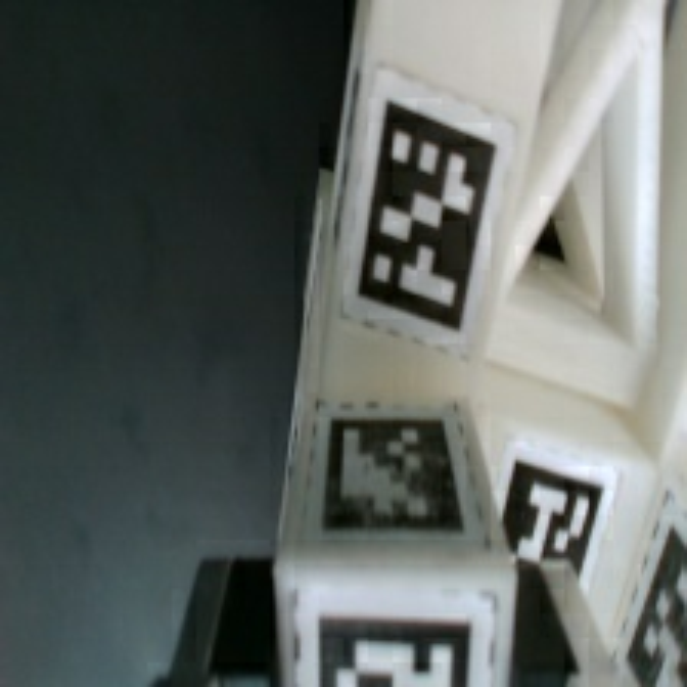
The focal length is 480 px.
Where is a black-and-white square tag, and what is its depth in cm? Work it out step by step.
Position in the image: (430, 182)
Endpoints: (360, 197), (489, 224)
Size in the image = √((489 − 360)² + (224 − 197)²) = 132 px
Actual size ≈ 2.7 cm
Depth = focal length × actual size ÷ size in the image = 480 × 2.7 ÷ 132 = 9.8 cm
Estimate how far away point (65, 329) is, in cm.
18.9
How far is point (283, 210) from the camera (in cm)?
18.6
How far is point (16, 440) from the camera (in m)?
0.197
